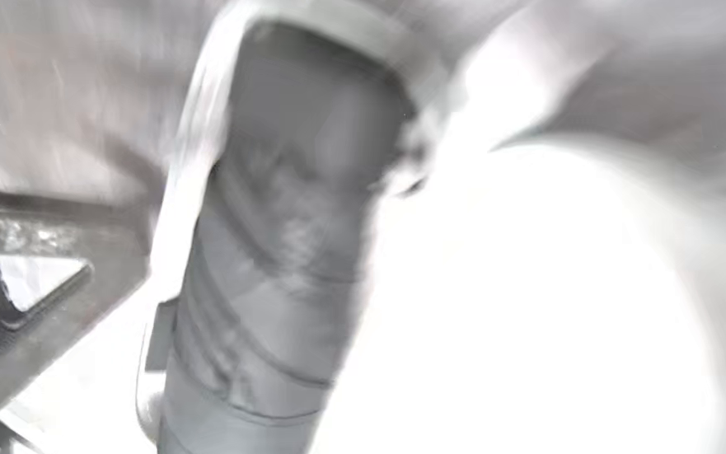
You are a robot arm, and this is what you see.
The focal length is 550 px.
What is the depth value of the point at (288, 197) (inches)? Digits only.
6.3
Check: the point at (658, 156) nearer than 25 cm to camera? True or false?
true
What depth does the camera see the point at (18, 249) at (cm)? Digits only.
13.9
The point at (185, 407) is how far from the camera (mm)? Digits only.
185
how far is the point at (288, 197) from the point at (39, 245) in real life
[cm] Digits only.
6.9
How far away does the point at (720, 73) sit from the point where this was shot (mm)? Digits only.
154
